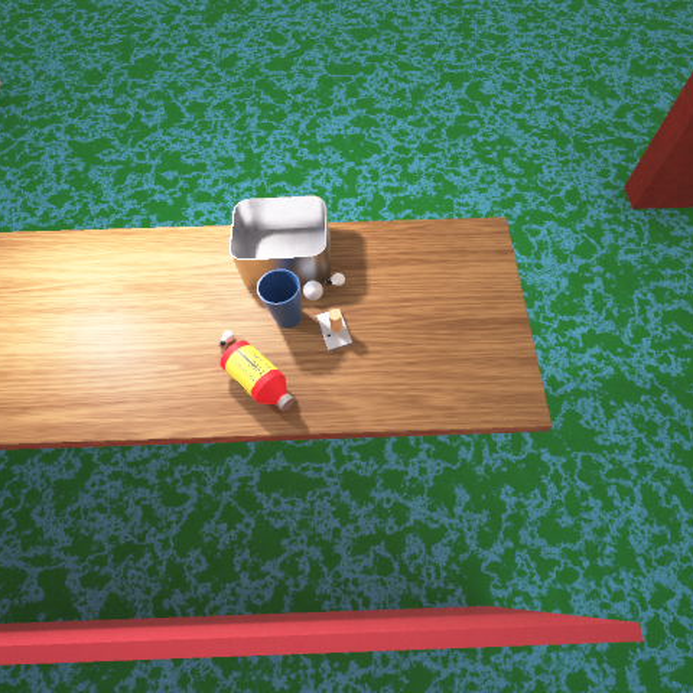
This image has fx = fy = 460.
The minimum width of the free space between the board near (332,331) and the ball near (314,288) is 0.035m.
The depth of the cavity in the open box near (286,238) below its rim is 0.093m.
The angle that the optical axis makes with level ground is 62 deg.
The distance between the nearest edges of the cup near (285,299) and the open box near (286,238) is 0.036m.
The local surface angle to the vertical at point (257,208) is 0 deg.
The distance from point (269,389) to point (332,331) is 0.181m.
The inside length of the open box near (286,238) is 0.187m.
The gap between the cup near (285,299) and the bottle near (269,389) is 0.069m.
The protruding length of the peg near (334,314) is 0.049m.
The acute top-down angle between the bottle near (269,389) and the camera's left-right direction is 44 deg.
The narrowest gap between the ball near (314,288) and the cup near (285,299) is 0.020m.
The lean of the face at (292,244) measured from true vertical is 90 deg.
